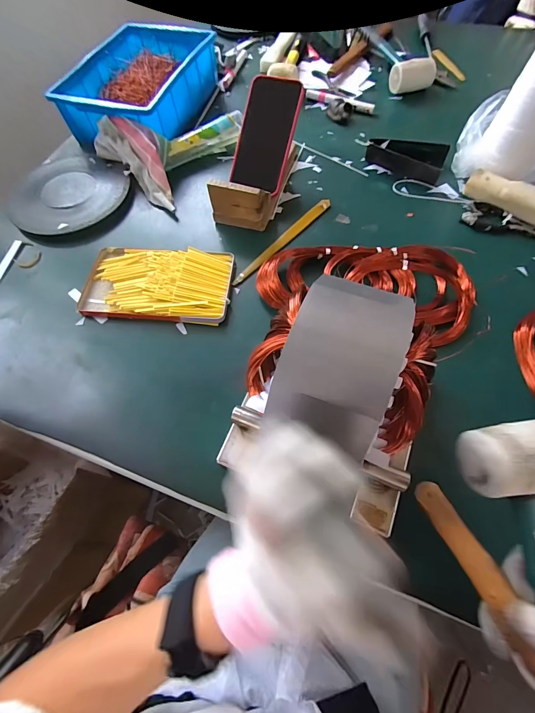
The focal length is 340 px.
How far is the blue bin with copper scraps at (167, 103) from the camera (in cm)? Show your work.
Opposite edges: (46, 93), (213, 93)
Physical size across the view: about 32.2 cm
Apparent size = 213 - 46 = 167 px
Distance = focal length * physical size / apparent size = 340 * 32.2 / 167 = 65.6 cm
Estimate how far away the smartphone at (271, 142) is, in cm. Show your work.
Opposite edges: (281, 78), (253, 188)
Physical size across the view: about 17.2 cm
Apparent size = sqrt((281 - 253)^2 + (188 - 78)^2) = 114 px
Distance = focal length * physical size / apparent size = 340 * 17.2 / 114 = 51.3 cm
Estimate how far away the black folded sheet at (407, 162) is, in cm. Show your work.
Opposite edges: (366, 150), (443, 165)
Physical size across the view: about 13.2 cm
Apparent size = sqrt((443 - 366)^2 + (165 - 150)^2) = 78 px
Distance = focal length * physical size / apparent size = 340 * 13.2 / 78 = 57.5 cm
